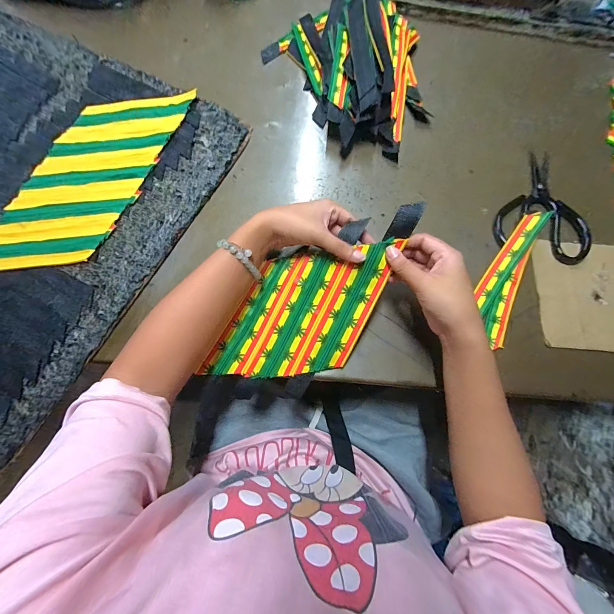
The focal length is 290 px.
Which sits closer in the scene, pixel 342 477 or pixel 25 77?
pixel 342 477

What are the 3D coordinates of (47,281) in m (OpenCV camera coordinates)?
(-0.341, -0.034, 0.387)

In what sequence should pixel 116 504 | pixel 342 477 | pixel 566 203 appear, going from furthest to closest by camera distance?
pixel 566 203
pixel 342 477
pixel 116 504

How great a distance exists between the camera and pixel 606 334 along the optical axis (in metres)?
0.39

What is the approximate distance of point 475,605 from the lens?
23.2cm

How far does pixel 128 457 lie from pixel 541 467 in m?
0.68

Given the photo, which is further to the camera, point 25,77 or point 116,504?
point 25,77

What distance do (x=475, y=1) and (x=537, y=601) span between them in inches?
33.07

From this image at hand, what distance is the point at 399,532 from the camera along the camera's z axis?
0.894 feet

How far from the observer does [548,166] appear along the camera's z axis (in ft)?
1.50

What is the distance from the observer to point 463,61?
1.742 ft

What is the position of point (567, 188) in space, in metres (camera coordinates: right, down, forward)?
(0.395, -0.180, 0.446)

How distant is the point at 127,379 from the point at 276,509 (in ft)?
0.60

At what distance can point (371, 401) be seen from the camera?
526 mm

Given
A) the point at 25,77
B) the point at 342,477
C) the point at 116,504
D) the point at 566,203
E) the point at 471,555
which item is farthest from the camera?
the point at 25,77

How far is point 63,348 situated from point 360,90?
0.52 m

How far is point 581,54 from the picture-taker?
1.754ft

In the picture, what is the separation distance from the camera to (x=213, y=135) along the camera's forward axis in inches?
17.86

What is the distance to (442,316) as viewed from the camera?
29.3 cm

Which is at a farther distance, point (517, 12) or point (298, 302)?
point (517, 12)

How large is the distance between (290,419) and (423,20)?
0.77 meters

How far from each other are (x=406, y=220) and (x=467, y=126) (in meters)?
0.30

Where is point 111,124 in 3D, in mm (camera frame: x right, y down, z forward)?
(-295, -275, 446)
